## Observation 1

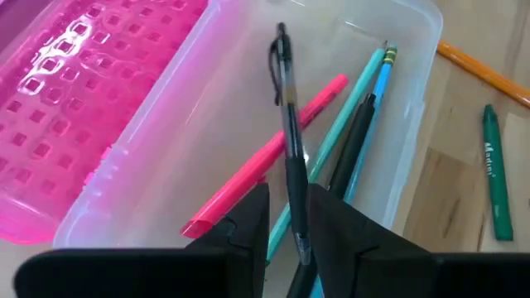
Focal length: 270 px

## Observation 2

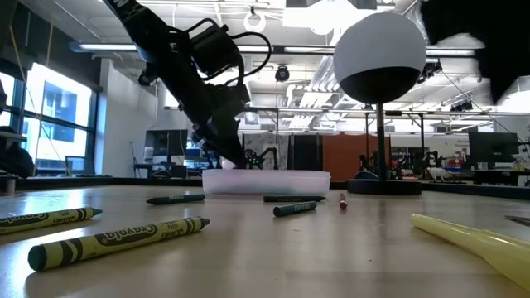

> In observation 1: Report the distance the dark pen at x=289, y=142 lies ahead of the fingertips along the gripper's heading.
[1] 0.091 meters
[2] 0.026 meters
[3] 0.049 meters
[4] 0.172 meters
[3] 0.049 meters
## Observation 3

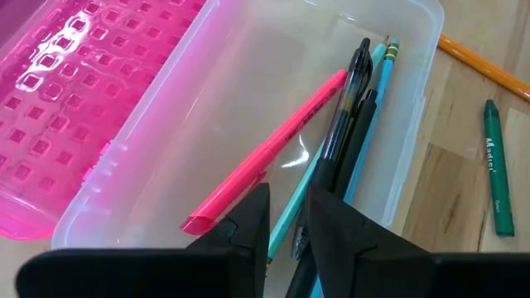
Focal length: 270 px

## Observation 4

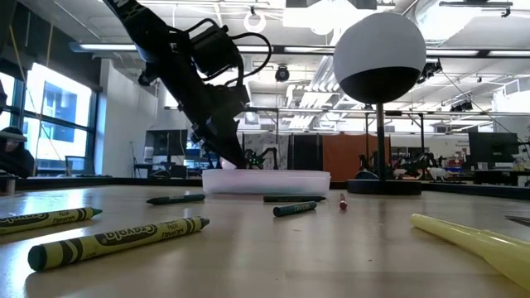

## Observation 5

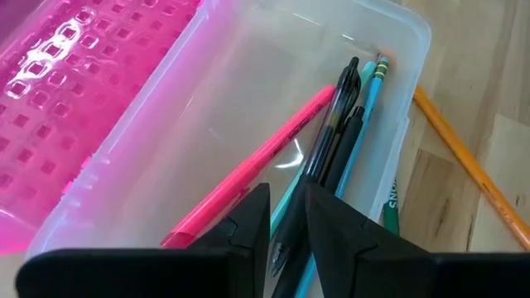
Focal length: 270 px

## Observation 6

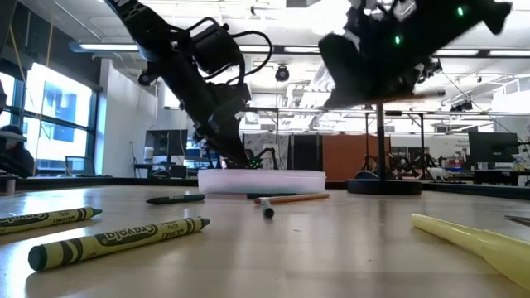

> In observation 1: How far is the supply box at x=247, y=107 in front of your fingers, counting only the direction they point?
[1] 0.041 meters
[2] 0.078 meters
[2] 0.078 meters
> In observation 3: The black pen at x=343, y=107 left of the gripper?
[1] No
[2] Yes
[1] No
